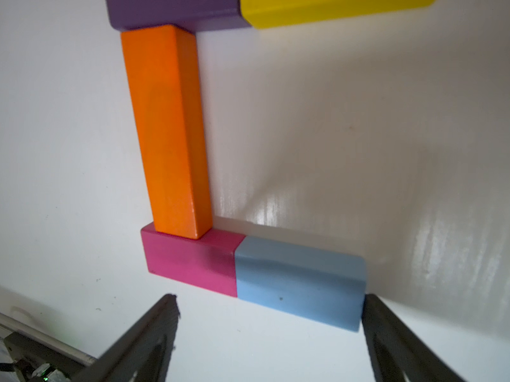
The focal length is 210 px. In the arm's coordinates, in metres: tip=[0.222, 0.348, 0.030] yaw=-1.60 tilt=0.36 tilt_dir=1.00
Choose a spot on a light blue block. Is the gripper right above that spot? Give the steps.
Light blue block: at (299, 281)
Going straight down, the gripper lands at: (273, 295)
Offset right in the picture ≈ 0.012 m
Offset up in the picture ≈ 0.010 m
Picture right, in the arm's axes = (cos(yaw), sin(yaw)) = (cos(-1.60), sin(-1.60)) = (-0.029, -1.000)
Picture up, in the arm's axes = (-sin(yaw), cos(yaw)) = (1.000, -0.029)
Move = offset right * picture right + offset up * picture up = 0.012 * (-0.029, -1.000) + 0.010 * (1.000, -0.029) = (0.010, -0.012) m
New position = tip + move = (0.222, 0.348) + (0.010, -0.012) = (0.232, 0.336) m
Length of the move = sqrt(0.010^2 + (-0.012)^2) = 0.016 m
Lined up (within 0.02 m)? 0.016 < 0.02, so yes
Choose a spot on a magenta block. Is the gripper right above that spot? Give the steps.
Magenta block: at (189, 258)
Going straight down, the gripper lands at: (273, 295)
Offset right in the picture ≈ -0.047 m
Offset up in the picture ≈ 0.009 m
Picture right, in the arm's axes = (cos(yaw), sin(yaw)) = (cos(-1.60), sin(-1.60)) = (-0.029, -1.000)
Picture up, in the arm's axes = (-sin(yaw), cos(yaw)) = (1.000, -0.029)
Move = offset right * picture right + offset up * picture up = -0.047 * (-0.029, -1.000) + 0.009 * (1.000, -0.029) = (0.010, 0.047) m
New position = tip + move = (0.222, 0.348) + (0.010, 0.047) = (0.232, 0.395) m
Length of the move = sqrt(0.010^2 + 0.047^2) = 0.048 m
Lined up (within 0.02 m)? 0.048 >= 0.02, so no
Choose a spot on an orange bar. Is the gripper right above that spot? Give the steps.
Orange bar: at (166, 132)
Going straight down, the gripper lands at: (273, 295)
Offset right in the picture ≈ -0.052 m
Offset up in the picture ≈ 0.071 m
Picture right, in the arm's axes = (cos(yaw), sin(yaw)) = (cos(-1.60), sin(-1.60)) = (-0.029, -1.000)
Picture up, in the arm's axes = (-sin(yaw), cos(yaw)) = (1.000, -0.029)
Move = offset right * picture right + offset up * picture up = -0.052 * (-0.029, -1.000) + 0.071 * (1.000, -0.029) = (0.073, 0.050) m
New position = tip + move = (0.222, 0.348) + (0.073, 0.050) = (0.295, 0.398) m
Length of the move = sqrt(0.073^2 + 0.050^2) = 0.088 m
Lined up (within 0.02 m)? 0.088 >= 0.02, so no
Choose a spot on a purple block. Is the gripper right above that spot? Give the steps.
Purple block: at (173, 12)
Going straight down, the gripper lands at: (273, 295)
Offset right in the picture ≈ -0.040 m
Offset up in the picture ≈ 0.112 m
Picture right, in the arm's axes = (cos(yaw), sin(yaw)) = (cos(-1.60), sin(-1.60)) = (-0.029, -1.000)
Picture up, in the arm's axes = (-sin(yaw), cos(yaw)) = (1.000, -0.029)
Move = offset right * picture right + offset up * picture up = -0.040 * (-0.029, -1.000) + 0.112 * (1.000, -0.029) = (0.113, 0.037) m
New position = tip + move = (0.222, 0.348) + (0.113, 0.037) = (0.335, 0.385) m
Length of the move = sqrt(0.113^2 + 0.037^2) = 0.119 m
Lined up (within 0.02 m)? 0.119 >= 0.02, so no
